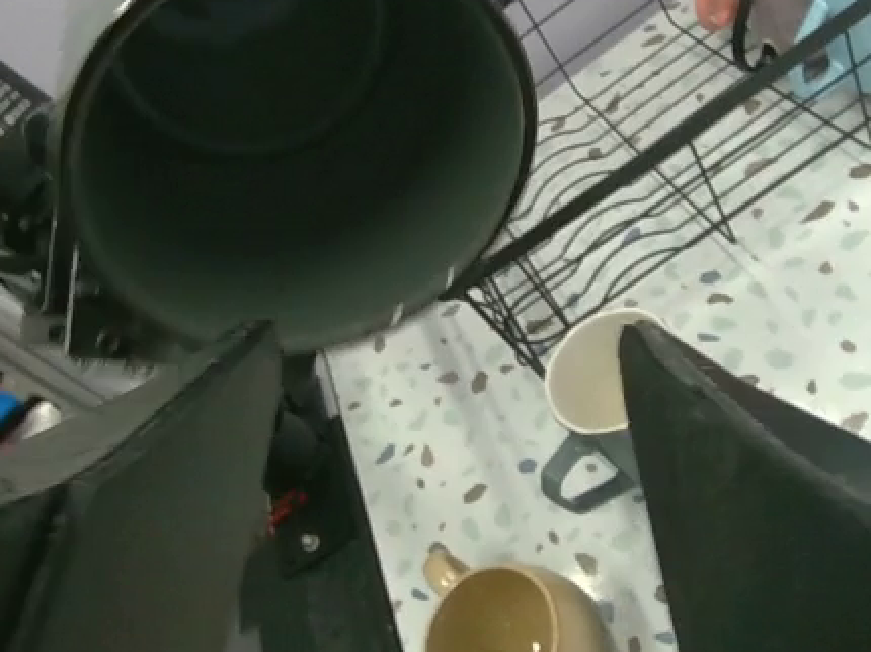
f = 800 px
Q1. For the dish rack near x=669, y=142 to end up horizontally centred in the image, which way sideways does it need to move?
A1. Left.

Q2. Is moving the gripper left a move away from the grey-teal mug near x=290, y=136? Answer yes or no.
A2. No.

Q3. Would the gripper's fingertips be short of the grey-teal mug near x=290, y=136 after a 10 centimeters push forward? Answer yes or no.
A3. No.

